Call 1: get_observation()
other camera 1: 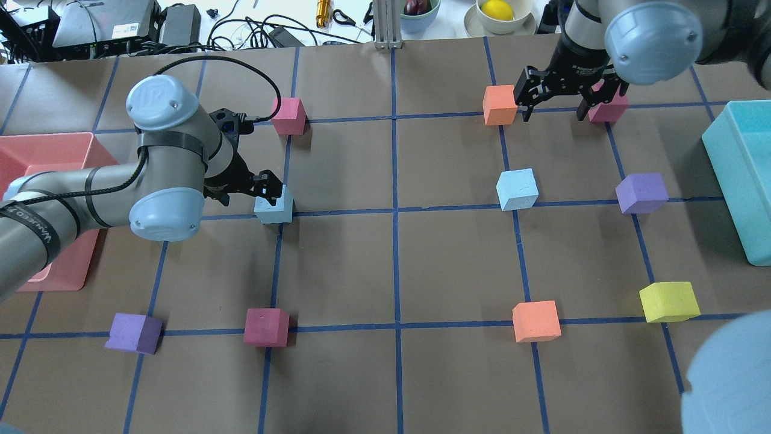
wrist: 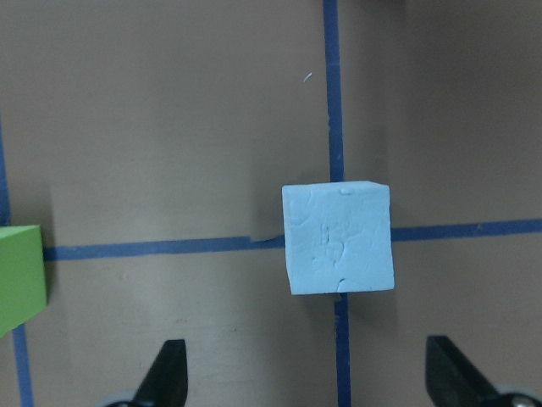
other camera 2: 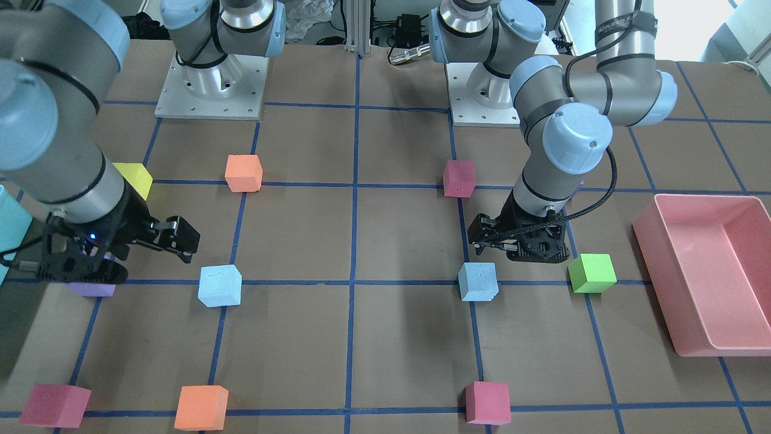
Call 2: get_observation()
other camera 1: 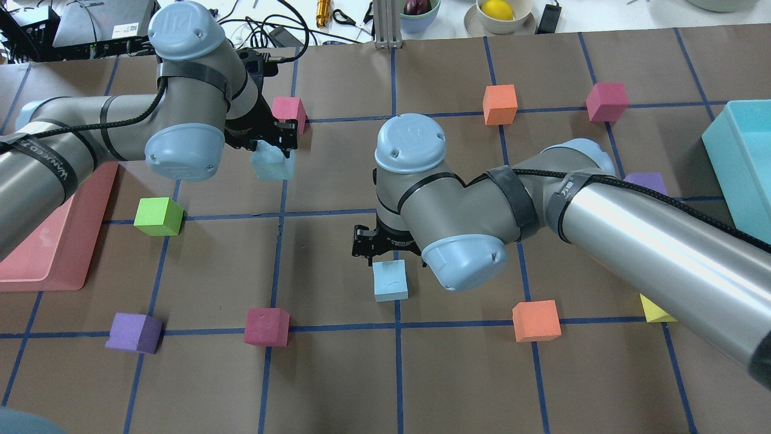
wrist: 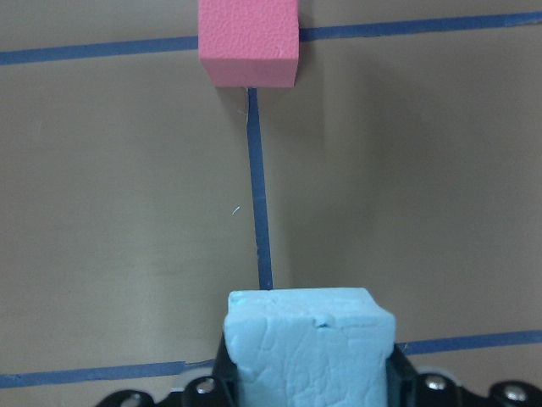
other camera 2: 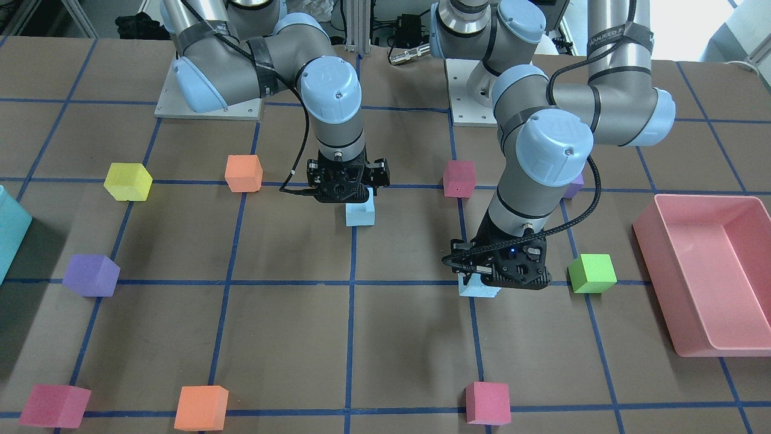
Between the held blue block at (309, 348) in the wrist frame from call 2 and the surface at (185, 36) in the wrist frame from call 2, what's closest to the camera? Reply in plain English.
Measured from the camera, the closer of the held blue block at (309, 348) in the wrist frame from call 2 and the surface at (185, 36) in the wrist frame from call 2 is the held blue block at (309, 348) in the wrist frame from call 2.

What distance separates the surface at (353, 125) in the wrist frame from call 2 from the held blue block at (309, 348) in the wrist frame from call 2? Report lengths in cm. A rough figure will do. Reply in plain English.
Measured in 3D, the distance from the surface at (353, 125) in the wrist frame from call 2 to the held blue block at (309, 348) in the wrist frame from call 2 is 20 cm.

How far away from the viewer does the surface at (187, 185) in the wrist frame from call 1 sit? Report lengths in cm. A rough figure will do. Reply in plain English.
Along the camera's viewing axis, the surface at (187, 185) in the wrist frame from call 1 is 28 cm out.

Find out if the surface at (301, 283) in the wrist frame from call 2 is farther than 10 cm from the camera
Yes.

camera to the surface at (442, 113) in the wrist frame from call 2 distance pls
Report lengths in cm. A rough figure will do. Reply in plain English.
From where the picture was taken, the surface at (442, 113) in the wrist frame from call 2 is about 29 cm away.

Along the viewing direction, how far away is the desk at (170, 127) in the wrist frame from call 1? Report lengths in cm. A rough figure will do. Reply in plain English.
The estimated depth of the desk at (170, 127) in the wrist frame from call 1 from the camera is 28 cm.

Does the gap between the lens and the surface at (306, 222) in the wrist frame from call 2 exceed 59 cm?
No.

